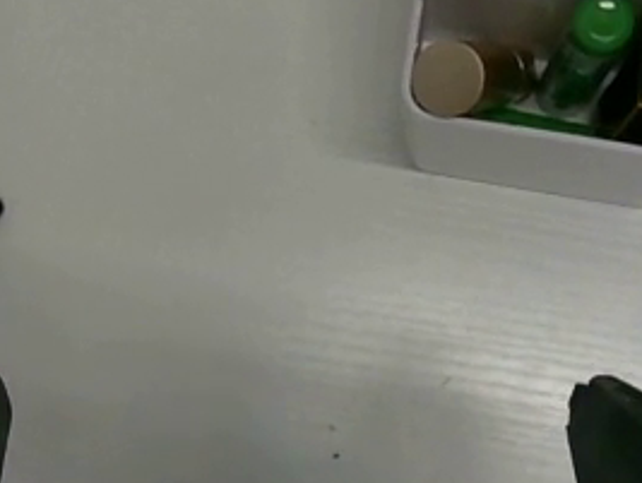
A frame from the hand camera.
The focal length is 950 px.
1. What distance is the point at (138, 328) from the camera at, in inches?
Around 13.2 inches.
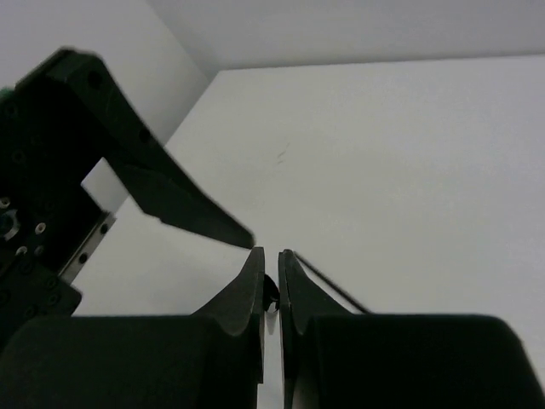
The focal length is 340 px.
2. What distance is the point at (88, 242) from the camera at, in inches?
Around 7.3 inches.
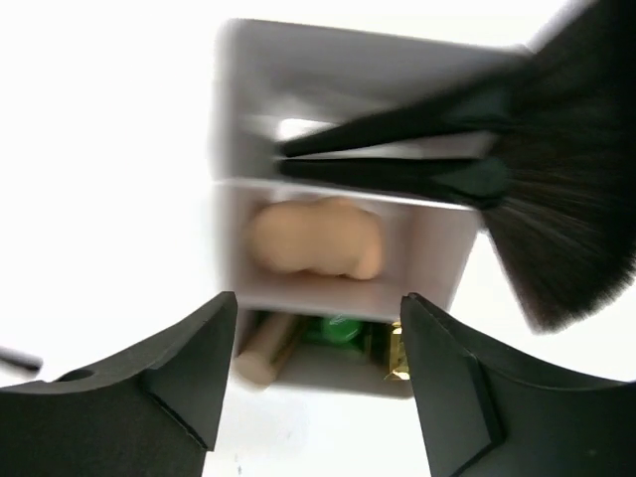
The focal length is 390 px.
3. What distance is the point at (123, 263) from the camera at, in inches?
Around 10.3 inches.
